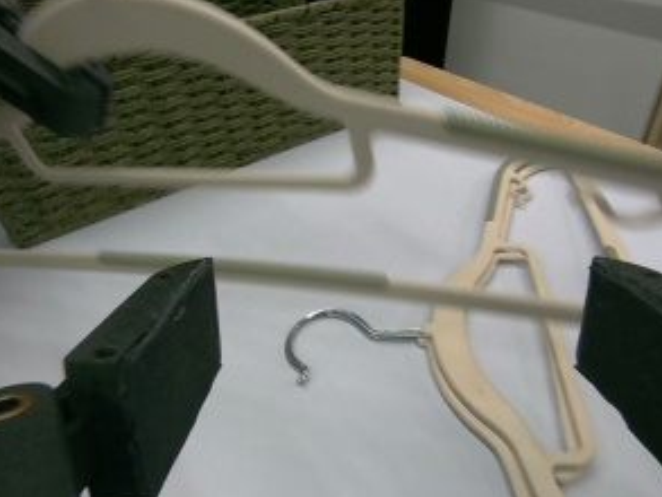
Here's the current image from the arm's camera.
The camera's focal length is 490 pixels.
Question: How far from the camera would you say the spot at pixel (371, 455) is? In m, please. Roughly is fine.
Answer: About 0.23 meters

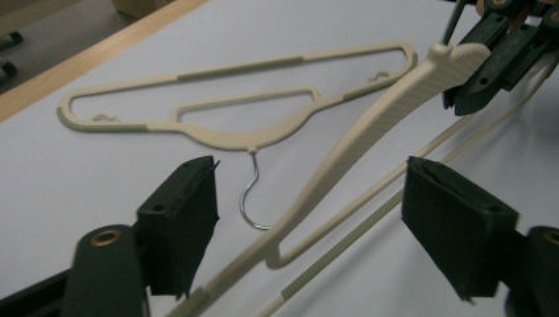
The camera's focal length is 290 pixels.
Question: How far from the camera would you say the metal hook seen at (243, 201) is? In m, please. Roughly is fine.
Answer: About 0.23 meters

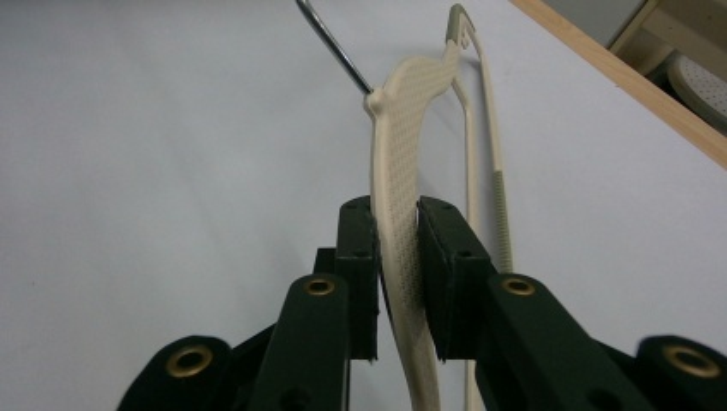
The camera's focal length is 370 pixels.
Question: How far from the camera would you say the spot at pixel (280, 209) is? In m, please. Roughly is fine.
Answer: About 0.19 meters

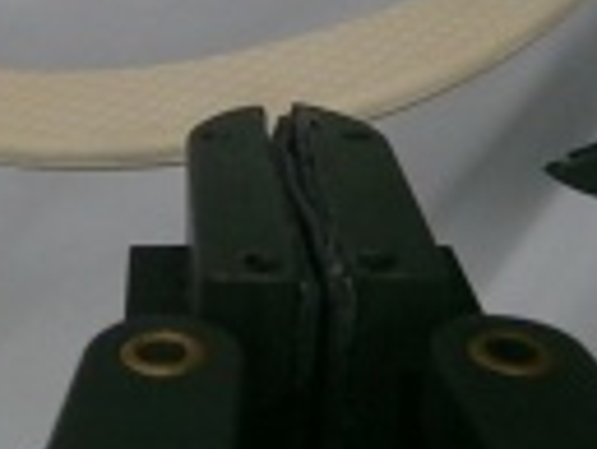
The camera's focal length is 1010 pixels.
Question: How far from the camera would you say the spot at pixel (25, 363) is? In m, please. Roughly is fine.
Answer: About 0.19 meters

